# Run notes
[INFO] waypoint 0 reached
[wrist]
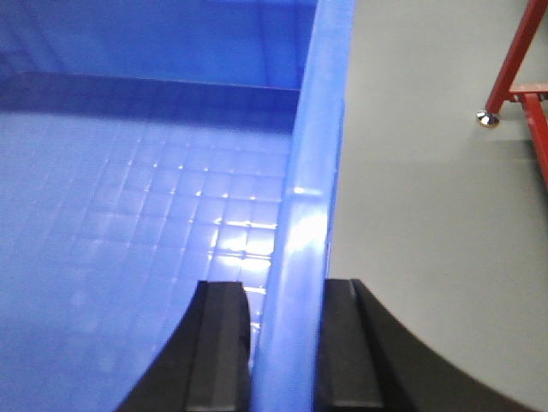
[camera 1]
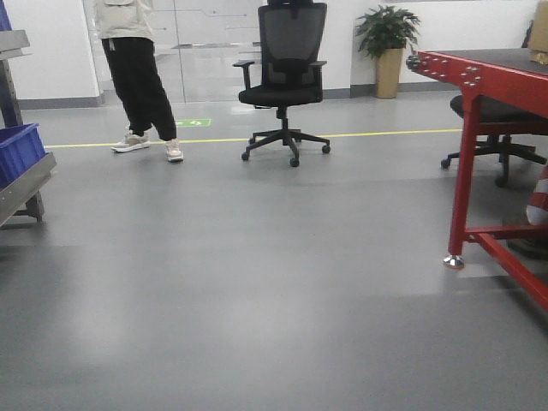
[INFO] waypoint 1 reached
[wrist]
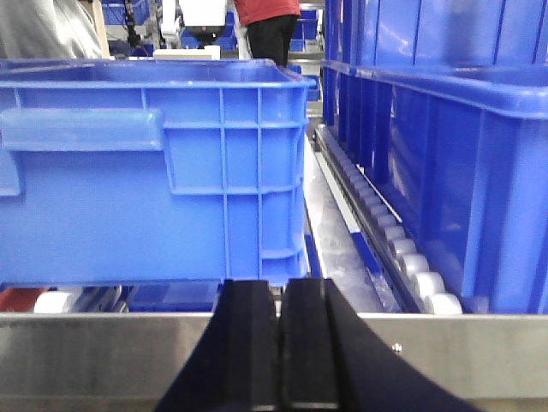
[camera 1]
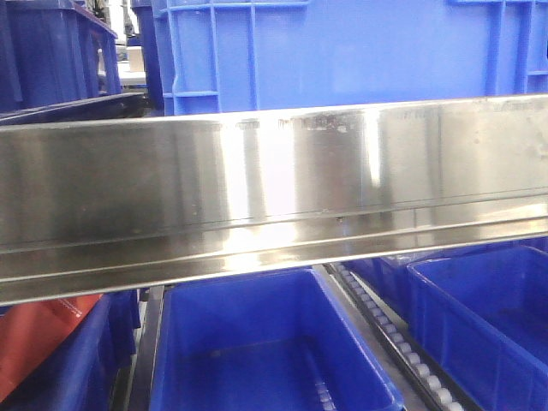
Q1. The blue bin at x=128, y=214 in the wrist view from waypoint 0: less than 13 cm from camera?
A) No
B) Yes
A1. A

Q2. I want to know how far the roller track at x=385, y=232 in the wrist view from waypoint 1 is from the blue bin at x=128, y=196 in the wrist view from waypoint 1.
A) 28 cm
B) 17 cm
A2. A

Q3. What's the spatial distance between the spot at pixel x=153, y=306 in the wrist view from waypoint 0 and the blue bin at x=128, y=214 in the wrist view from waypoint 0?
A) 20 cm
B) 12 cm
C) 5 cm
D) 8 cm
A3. D

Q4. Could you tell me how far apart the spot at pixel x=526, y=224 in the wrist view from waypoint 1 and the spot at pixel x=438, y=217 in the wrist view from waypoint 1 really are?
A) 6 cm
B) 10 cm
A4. B

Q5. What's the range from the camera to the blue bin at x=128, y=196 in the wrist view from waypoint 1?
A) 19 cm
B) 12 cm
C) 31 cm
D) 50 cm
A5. C

